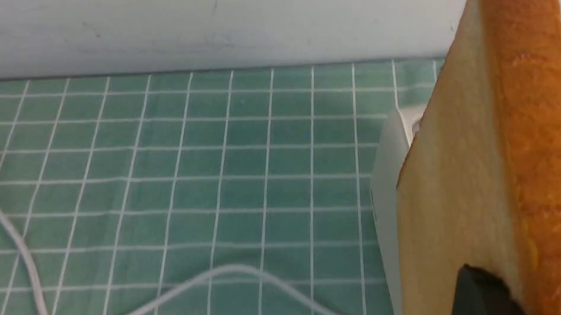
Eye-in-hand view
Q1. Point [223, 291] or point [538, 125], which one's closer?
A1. Point [538, 125], by the look of it.

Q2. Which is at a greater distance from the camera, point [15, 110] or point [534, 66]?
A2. The farther one is point [15, 110].

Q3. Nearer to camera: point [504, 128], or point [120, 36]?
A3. Point [504, 128].

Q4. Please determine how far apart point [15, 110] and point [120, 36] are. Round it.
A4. Around 0.14 m, point to point.

